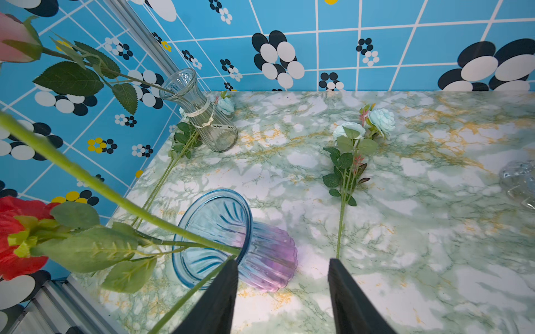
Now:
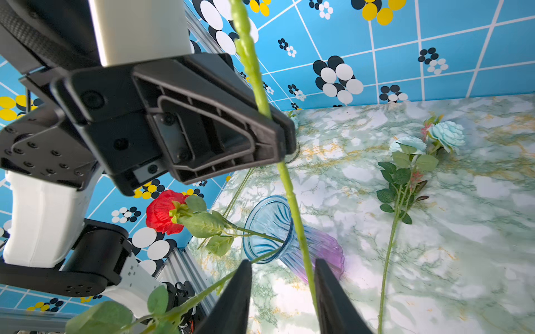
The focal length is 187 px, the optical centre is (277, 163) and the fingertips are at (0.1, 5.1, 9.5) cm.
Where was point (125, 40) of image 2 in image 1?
out of view
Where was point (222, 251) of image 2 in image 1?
[136, 283]
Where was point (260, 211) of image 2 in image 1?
[198, 212]
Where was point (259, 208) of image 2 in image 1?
[196, 208]
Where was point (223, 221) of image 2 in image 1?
[135, 236]
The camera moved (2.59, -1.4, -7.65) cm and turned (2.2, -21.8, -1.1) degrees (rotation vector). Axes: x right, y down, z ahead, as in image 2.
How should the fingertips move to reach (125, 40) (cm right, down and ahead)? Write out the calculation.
Same point in image 1: out of view, so can't triangulate
Depth by eye ~ 10.5 cm
Right of the camera ~ -8.6 cm
Down from the camera ~ -6.5 cm
From the fingertips = (right, down, depth) - fingertips = (-8.6, -6.5, 10.5) - (0.1, 5.1, 9.5) = (-8.7, -11.6, 1.0) cm
Would the fingertips close on that exact spot? no
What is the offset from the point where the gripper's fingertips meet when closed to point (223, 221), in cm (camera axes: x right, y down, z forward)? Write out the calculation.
Same point in image 1: (135, 236)
Lens distortion: small
Without the rotation = (135, 236) rotated by (-2.2, 21.8, 1.1) degrees = (223, 229)
Disparity in y = 229 - 221 = 8 px, too small to triangulate
Depth by eye ~ 29.9 cm
Right of the camera ~ -8.7 cm
Down from the camera ~ 8.7 cm
From the fingertips = (right, down, depth) - fingertips = (-8.7, 8.7, 29.9) - (0.1, 5.1, 9.5) = (-8.8, 3.6, 20.4) cm
Would the fingertips close on that exact spot? no
